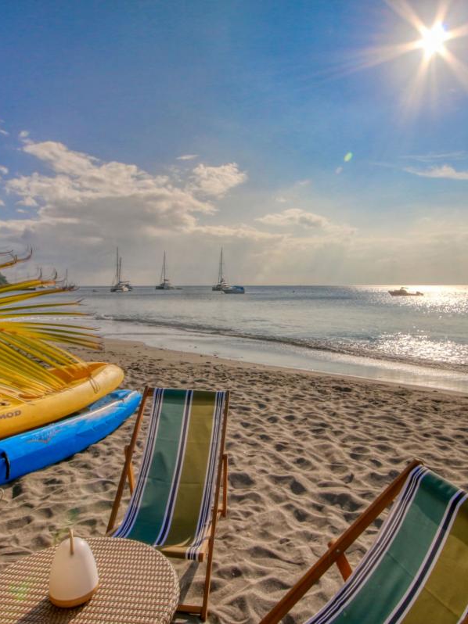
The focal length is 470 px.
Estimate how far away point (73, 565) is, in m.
1.658
